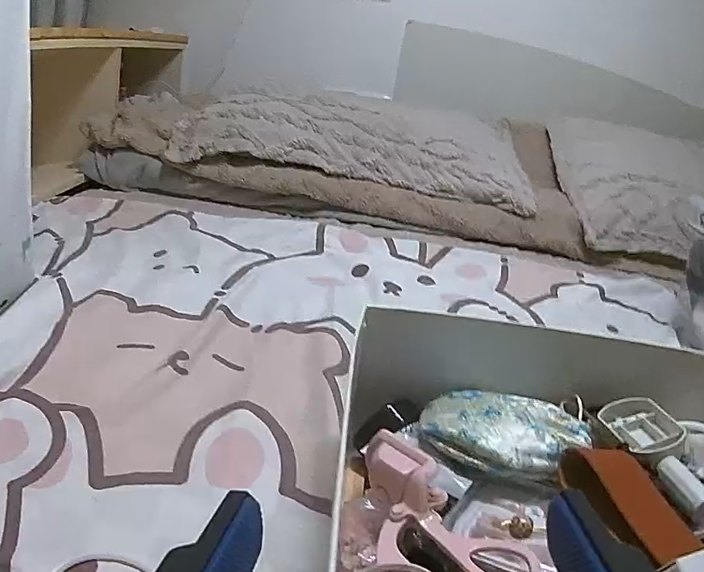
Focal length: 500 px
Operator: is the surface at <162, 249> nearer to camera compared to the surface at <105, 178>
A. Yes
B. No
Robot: A
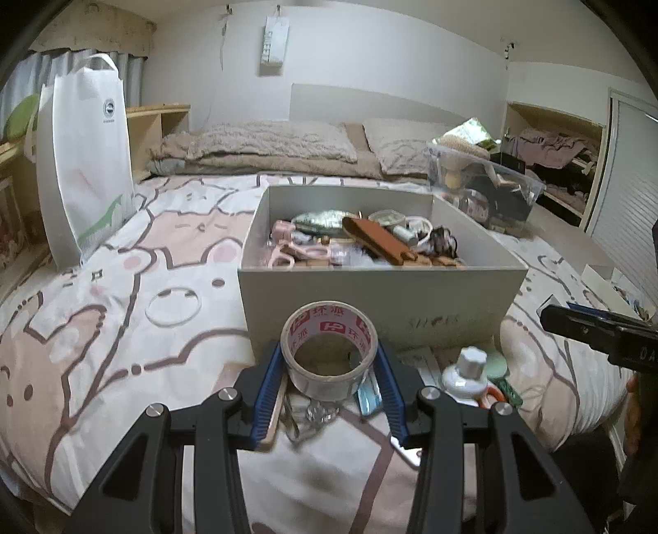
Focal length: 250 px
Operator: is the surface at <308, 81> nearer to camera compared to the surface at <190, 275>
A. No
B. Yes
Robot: A
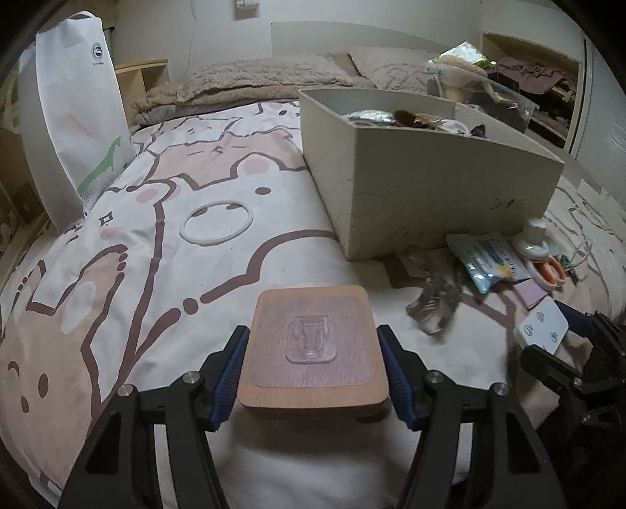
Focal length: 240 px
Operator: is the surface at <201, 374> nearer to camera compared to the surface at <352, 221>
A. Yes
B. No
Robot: A
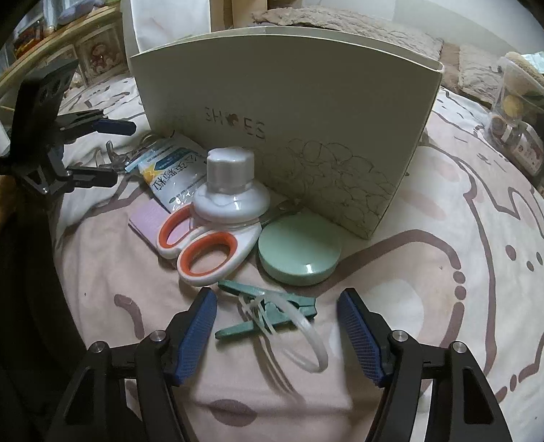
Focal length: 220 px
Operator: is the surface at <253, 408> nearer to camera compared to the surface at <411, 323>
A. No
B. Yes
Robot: B
